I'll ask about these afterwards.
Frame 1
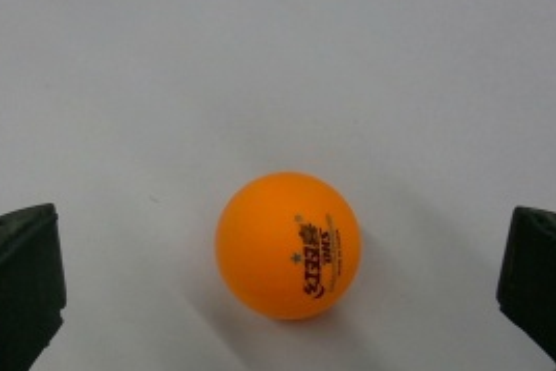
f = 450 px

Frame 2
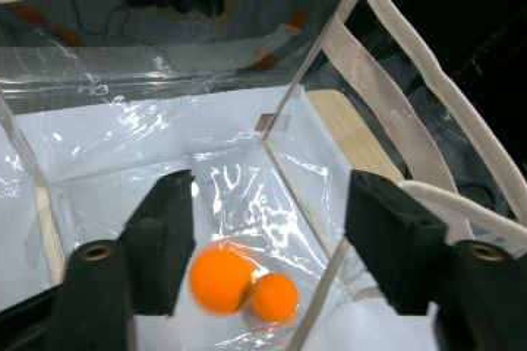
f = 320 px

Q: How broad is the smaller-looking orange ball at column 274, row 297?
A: Approx. 3.8 centimetres.
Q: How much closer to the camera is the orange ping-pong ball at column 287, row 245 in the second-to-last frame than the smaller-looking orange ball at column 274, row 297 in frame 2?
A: 15.6 centimetres.
